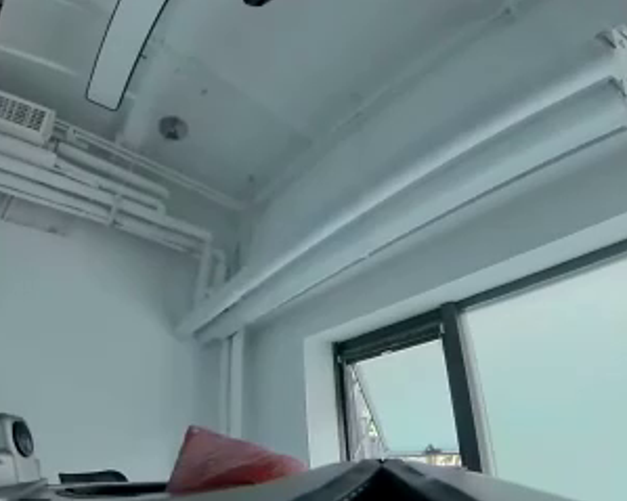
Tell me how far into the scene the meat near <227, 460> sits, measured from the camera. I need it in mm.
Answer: Looks like 129 millimeters.
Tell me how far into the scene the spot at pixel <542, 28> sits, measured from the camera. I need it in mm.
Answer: Looks like 1146 millimeters.
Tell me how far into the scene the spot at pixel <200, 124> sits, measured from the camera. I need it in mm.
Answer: Looks like 2309 millimeters.
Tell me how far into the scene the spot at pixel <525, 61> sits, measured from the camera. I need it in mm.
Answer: Looks like 1173 millimeters.
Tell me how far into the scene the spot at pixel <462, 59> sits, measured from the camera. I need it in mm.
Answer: Looks like 1483 millimeters.
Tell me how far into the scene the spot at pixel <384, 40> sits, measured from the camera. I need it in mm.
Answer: Looks like 1706 millimeters.
